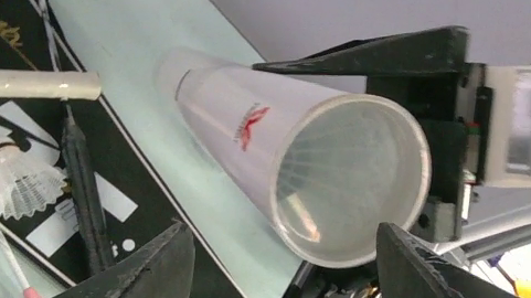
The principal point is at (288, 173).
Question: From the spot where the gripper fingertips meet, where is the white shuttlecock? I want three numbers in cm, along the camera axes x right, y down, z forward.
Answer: (-25.4, -0.9, 31.7)

